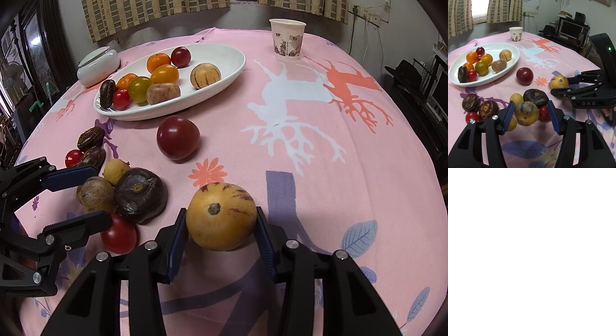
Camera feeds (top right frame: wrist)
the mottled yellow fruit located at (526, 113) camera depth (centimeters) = 10.7
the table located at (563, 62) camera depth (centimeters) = 28.0
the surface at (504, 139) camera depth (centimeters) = 10.1
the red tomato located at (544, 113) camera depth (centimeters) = 12.0
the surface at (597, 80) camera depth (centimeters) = 12.0
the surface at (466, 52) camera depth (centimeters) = 22.8
